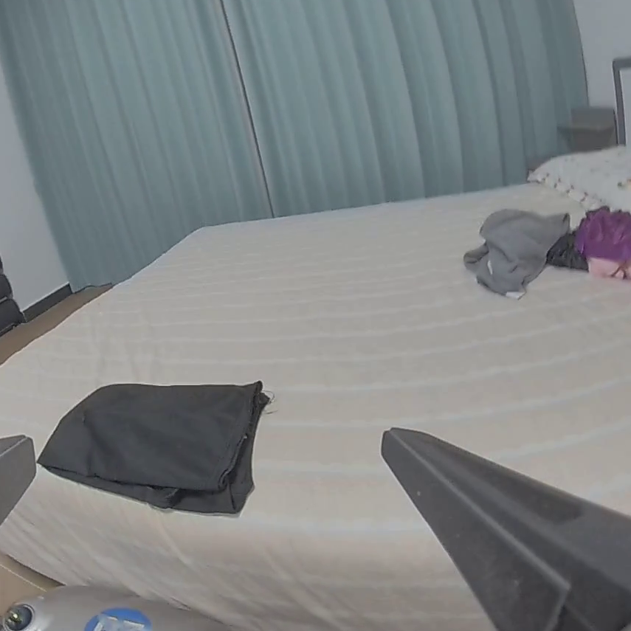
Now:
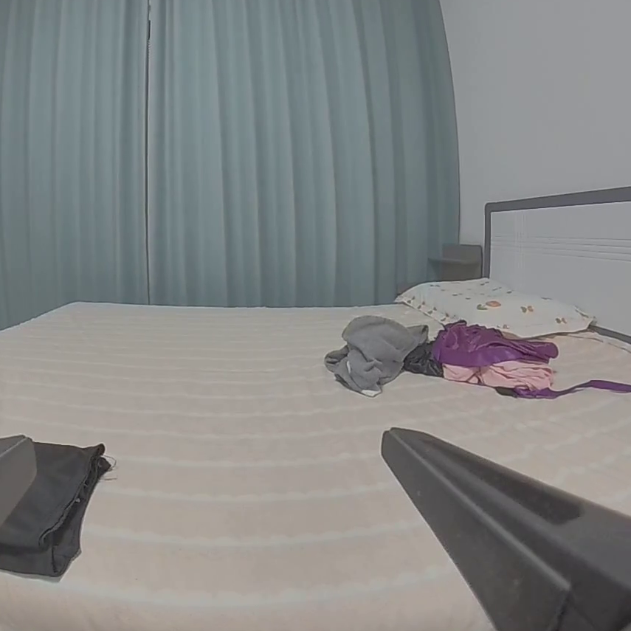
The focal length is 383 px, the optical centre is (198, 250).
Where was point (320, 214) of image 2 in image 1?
[434, 91]
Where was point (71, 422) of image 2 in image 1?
[225, 358]
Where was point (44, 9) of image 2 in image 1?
out of view
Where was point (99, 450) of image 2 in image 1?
[257, 387]
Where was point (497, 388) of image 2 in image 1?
out of view
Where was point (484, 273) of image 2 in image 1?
[620, 140]
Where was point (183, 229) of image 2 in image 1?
[292, 133]
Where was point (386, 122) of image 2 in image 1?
out of view
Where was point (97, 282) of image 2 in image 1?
[217, 203]
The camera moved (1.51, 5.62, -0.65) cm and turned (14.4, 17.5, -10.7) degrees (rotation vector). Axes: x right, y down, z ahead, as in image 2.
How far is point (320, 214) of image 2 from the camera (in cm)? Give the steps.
In image 1: (434, 91)
Lens distortion: too large to triangulate
Depth ≈ 190.2 cm
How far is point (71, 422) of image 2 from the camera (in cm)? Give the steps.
In image 1: (225, 358)
Lens distortion: too large to triangulate
Depth ≈ 61.2 cm
